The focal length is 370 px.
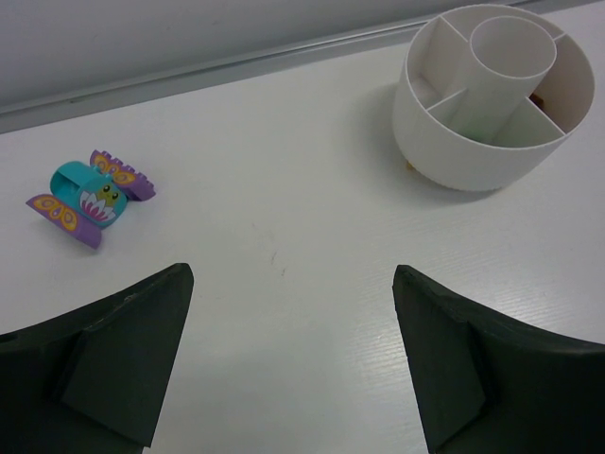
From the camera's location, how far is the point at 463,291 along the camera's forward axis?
0.324 metres

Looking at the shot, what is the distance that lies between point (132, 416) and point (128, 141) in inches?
14.23

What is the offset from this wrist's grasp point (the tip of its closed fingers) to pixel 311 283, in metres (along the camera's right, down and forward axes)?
(0.012, 0.030, 0.184)

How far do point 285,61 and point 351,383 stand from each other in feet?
1.205

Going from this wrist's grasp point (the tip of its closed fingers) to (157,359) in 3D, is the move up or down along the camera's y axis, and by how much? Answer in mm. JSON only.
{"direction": "down", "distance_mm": 25}

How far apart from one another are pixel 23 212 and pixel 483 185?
1.468 feet

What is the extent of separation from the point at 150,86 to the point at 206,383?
1.142 feet

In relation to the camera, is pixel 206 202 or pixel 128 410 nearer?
pixel 128 410

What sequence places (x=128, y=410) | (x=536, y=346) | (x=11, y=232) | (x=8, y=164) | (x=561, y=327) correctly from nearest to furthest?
(x=536, y=346), (x=128, y=410), (x=561, y=327), (x=11, y=232), (x=8, y=164)

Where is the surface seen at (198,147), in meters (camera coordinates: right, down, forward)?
(-0.114, -0.090, 0.391)

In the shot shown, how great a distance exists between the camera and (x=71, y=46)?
413 millimetres

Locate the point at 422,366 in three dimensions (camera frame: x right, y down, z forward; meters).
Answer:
(0.037, 0.042, 0.115)

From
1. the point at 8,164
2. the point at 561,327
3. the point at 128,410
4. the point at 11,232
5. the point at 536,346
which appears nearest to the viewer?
the point at 536,346

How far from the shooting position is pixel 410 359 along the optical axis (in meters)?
0.127

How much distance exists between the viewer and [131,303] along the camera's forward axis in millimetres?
102

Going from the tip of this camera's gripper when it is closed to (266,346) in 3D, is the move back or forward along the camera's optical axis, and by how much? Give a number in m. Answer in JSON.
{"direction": "forward", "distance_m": 0.166}

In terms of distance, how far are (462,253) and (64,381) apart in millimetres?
326

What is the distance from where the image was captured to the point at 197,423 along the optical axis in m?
0.297

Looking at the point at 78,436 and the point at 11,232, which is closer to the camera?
the point at 78,436

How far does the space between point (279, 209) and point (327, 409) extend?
18.2 centimetres

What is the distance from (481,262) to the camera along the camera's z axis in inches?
13.11

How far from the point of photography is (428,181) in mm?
365

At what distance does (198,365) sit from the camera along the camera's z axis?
1.026 feet

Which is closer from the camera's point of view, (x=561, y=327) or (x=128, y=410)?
(x=128, y=410)

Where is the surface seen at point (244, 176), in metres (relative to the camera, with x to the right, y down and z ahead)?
(-0.062, -0.056, 0.376)

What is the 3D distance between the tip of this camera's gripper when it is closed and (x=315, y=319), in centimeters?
18.3

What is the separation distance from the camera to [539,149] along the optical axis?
0.877 feet
